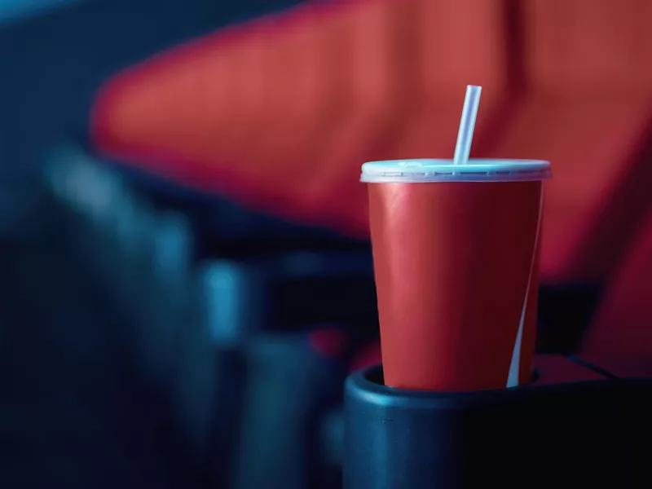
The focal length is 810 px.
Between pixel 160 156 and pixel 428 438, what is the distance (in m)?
2.67

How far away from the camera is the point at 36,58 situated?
5090 mm

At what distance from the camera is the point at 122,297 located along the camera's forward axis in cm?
222

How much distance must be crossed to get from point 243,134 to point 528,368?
1884 mm

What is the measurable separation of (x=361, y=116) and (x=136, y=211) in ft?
1.77

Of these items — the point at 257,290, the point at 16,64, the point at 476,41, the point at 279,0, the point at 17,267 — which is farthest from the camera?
the point at 16,64

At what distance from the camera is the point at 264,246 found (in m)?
1.02

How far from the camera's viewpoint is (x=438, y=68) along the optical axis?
4.11 feet

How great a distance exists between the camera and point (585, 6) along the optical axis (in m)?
0.88

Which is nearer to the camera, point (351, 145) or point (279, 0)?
point (351, 145)

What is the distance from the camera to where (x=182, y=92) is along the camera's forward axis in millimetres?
3293

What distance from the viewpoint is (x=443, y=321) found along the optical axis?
0.46m

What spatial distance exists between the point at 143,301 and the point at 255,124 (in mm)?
770

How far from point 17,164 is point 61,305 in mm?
3011

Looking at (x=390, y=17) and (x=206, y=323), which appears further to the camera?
(x=390, y=17)

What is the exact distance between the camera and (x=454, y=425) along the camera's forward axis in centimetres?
45

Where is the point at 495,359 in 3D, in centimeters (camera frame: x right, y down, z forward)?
(10, 7, 47)

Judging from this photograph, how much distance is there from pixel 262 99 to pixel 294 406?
1679 millimetres

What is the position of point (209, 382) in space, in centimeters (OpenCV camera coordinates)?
(-15, 18, 104)

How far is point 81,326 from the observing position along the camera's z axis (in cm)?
210

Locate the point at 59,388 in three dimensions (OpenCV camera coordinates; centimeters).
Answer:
(-52, 28, 158)

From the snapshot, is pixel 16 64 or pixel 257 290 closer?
pixel 257 290

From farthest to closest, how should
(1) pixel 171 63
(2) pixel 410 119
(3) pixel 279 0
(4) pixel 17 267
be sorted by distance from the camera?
1. (1) pixel 171 63
2. (4) pixel 17 267
3. (3) pixel 279 0
4. (2) pixel 410 119
